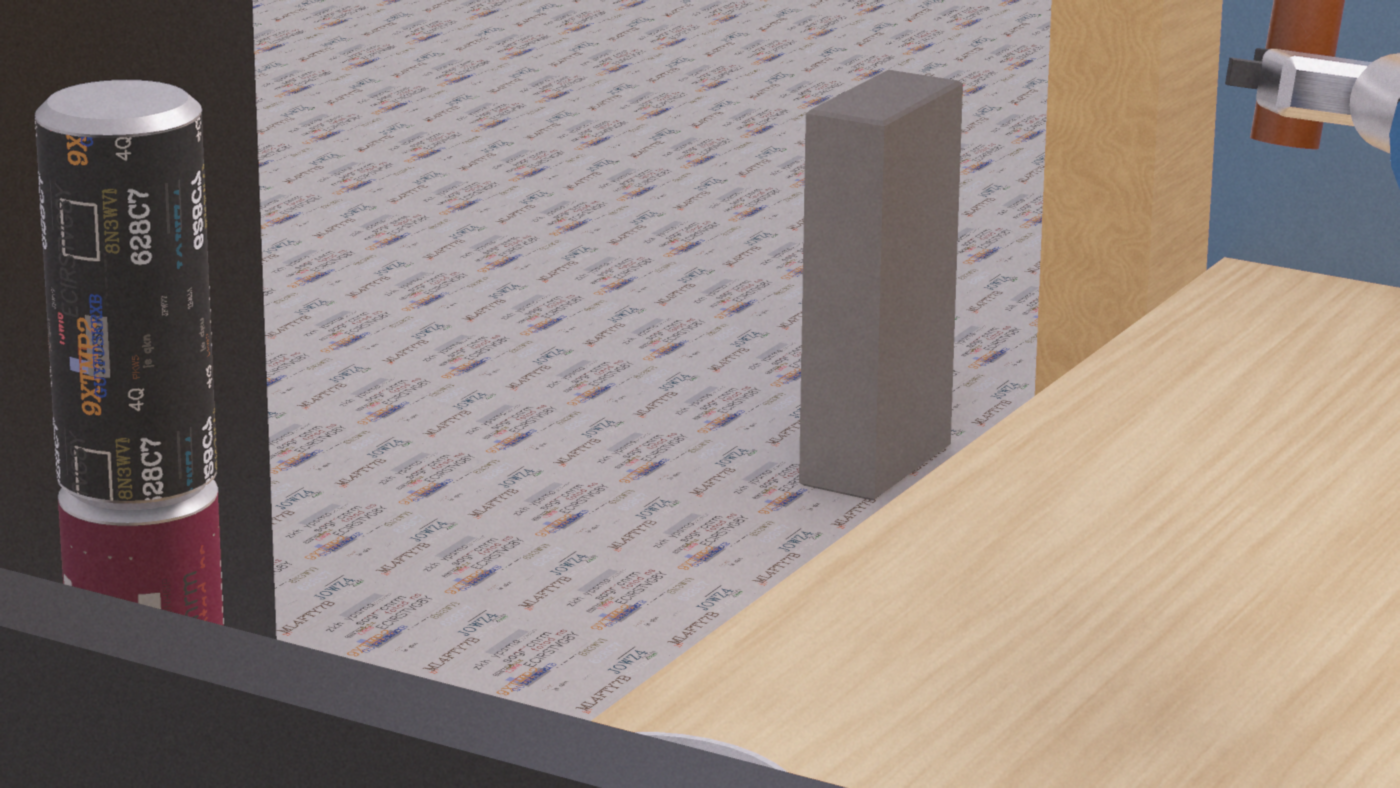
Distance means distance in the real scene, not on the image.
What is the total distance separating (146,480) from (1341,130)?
1.234 meters

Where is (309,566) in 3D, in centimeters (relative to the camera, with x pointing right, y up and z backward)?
(-38.8, -17.2, -359.2)

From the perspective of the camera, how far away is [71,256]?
1.159 metres

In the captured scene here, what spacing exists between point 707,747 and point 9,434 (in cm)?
135.3

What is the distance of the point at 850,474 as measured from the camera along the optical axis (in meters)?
3.762

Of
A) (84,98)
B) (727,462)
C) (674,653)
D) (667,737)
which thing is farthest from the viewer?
(727,462)

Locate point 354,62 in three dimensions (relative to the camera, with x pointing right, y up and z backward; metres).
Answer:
(-0.510, 0.489, -5.333)

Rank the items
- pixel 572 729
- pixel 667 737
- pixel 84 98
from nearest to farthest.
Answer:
pixel 572 729 < pixel 84 98 < pixel 667 737

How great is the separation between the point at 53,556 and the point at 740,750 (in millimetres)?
1424

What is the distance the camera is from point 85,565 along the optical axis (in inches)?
47.31

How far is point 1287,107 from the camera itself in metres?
1.551

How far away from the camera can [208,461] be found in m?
1.200

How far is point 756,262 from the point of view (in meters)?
4.484

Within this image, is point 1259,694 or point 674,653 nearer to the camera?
point 1259,694

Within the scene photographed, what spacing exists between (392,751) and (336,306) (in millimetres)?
3744

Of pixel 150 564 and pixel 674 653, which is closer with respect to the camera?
pixel 150 564

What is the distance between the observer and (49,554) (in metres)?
2.864

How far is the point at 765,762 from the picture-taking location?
5.043ft

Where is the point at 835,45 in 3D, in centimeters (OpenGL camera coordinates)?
(20.4, 52.5, -544.1)

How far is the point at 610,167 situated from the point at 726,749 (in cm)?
333.5

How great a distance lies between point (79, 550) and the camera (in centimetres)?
120.1

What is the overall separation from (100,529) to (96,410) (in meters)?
0.044
